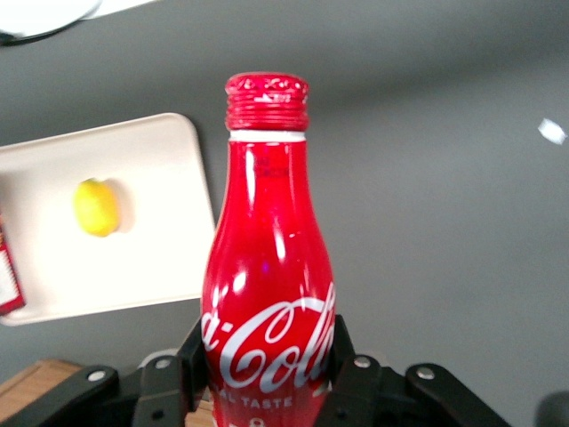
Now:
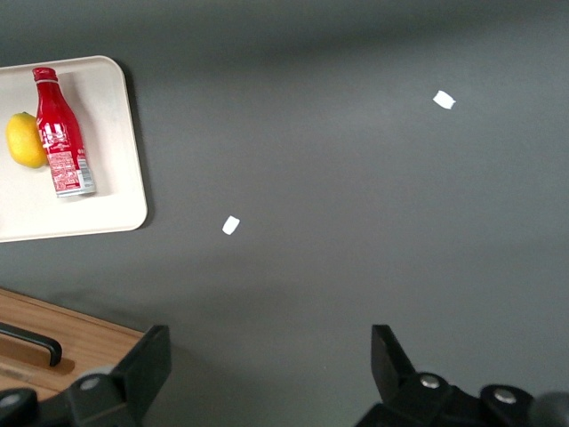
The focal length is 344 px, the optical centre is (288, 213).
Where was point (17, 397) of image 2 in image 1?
on the gripper
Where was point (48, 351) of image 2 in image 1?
out of view
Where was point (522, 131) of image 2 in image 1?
out of view
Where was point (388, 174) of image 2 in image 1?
[492, 219]
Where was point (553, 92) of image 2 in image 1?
out of view
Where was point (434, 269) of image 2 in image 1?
[552, 321]
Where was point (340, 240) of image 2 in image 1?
[440, 295]
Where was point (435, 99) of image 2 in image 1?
[543, 132]
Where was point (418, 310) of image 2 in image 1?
[535, 369]
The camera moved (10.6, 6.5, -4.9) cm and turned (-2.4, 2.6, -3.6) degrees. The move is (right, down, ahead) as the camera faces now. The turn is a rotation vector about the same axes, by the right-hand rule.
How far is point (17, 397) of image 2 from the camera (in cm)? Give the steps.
In image 1: it moves with the camera, so can't triangulate
Depth by eye ≈ 9.2 cm
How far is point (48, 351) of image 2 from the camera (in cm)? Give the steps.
In image 1: out of view, so can't triangulate
Depth by eye ≈ 48.2 cm
